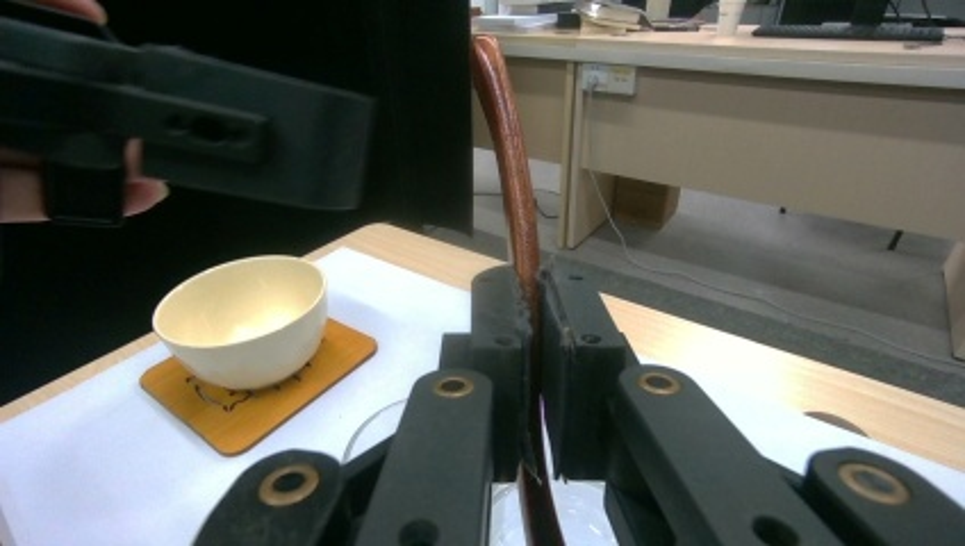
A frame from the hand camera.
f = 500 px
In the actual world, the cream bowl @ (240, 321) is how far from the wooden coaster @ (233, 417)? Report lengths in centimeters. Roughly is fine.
10
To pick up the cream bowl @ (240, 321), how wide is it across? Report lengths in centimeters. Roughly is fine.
12
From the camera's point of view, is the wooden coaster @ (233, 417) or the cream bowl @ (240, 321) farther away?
cream bowl
